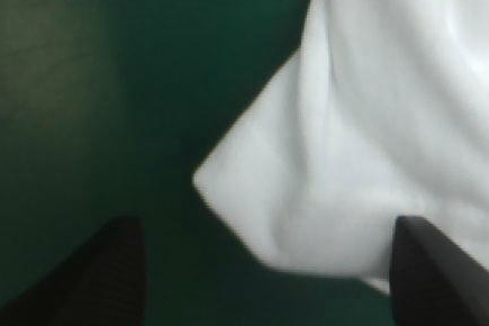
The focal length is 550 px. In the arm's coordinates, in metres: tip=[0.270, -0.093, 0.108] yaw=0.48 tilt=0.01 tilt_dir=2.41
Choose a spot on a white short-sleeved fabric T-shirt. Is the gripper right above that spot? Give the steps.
White short-sleeved fabric T-shirt: at (452, 91)
Where the gripper would land: (272, 221)
Error right in the image: about 0.039 m
Error up in the image: about 0.032 m
Image right, in the arm's axes = (cos(yaw), sin(yaw)) = (cos(0.48), sin(0.48)) = (0.887, 0.462)
Image up, in the arm's axes = (-sin(yaw), cos(yaw)) = (-0.462, 0.887)
Move = error right * image right + error up * image up = 0.039 * (0.887, 0.462) + 0.032 * (-0.462, 0.887) = (0.020, 0.046) m
Goal = tip + move = (0.270, -0.093) + (0.020, 0.046) = (0.290, -0.047) m
Length of the move = sqrt(0.020^2 + 0.046^2) = 0.050 m
Lined up (within 0.02 m)? 0.050 >= 0.02, so no
